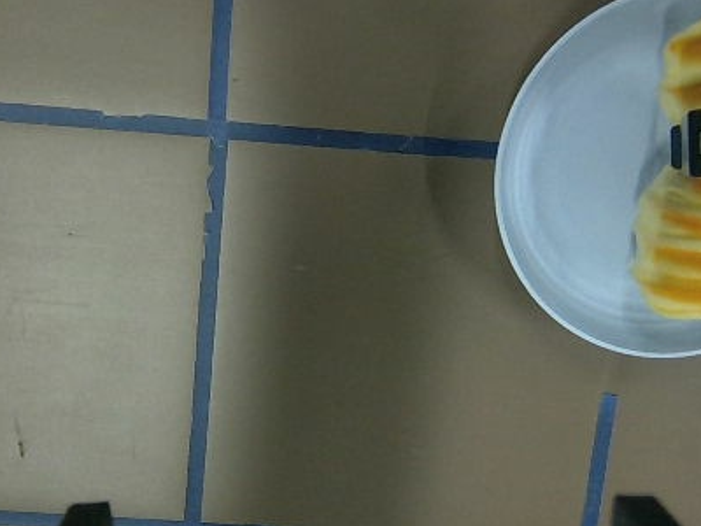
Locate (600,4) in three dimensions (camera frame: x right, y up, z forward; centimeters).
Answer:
(13.6, 14.1, 44.8)

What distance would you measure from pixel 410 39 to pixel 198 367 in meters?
0.220

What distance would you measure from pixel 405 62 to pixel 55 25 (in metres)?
0.190

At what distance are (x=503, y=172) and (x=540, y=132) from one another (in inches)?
1.40

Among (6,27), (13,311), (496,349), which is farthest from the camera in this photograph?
(496,349)

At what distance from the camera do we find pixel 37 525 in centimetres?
48.2

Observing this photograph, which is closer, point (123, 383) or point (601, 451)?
point (123, 383)

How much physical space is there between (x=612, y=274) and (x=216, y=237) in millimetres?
228

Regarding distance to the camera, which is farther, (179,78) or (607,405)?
(607,405)

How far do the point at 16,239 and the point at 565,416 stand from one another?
0.335 m

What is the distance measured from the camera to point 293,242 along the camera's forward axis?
1.505 feet

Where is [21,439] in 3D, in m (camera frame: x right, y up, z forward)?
(-0.192, -0.103, 0.469)

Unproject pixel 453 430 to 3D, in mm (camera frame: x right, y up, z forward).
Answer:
(60, -99, 494)

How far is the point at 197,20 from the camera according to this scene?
42.6 centimetres

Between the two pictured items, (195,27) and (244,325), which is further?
(244,325)

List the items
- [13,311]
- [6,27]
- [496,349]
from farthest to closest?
[496,349]
[13,311]
[6,27]

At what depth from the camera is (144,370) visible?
0.467m

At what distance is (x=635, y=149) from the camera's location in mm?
466

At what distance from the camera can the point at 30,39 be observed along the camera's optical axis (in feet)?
1.376

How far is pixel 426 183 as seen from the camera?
1.507 ft

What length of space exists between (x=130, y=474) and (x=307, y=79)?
0.253 metres

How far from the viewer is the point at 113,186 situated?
441 millimetres

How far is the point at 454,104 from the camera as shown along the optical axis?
45.1 centimetres
